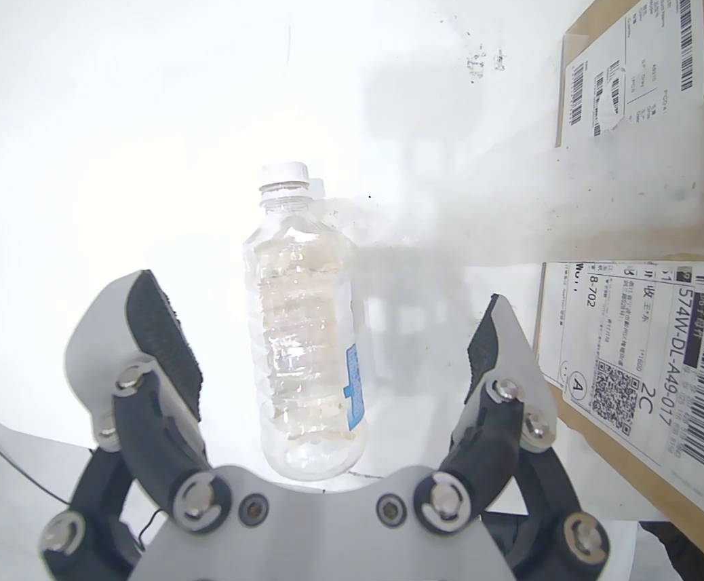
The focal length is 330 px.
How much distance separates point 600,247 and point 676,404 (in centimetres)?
8.3

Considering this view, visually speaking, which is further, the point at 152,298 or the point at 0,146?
the point at 0,146

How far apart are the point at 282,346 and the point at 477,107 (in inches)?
7.56

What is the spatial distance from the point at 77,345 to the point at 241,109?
0.624 feet

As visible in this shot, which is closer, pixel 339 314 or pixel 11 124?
pixel 339 314

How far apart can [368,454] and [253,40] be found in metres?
0.307

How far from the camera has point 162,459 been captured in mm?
66

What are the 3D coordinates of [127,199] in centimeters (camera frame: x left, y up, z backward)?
(16.6, 6.7, -22.3)

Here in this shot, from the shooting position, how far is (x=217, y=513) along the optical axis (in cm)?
5.4

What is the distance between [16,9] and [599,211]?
430 millimetres

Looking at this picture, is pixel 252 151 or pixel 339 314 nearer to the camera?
pixel 339 314

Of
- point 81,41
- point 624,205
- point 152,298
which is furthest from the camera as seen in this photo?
point 81,41

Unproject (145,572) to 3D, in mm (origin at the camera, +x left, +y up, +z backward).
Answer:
(34, -46, -48)

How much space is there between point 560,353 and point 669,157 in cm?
11.4

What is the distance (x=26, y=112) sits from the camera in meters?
0.212

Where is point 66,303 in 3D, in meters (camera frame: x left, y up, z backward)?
(0.230, -0.011, -0.237)

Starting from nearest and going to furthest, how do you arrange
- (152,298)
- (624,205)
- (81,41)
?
(152,298) < (624,205) < (81,41)

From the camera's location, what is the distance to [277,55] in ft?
0.672

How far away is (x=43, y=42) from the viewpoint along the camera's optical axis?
0.667ft

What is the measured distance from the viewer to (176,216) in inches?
8.82

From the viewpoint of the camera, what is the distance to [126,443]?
0.068 metres

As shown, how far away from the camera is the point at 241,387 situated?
24.4 centimetres

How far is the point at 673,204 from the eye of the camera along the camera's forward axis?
129mm
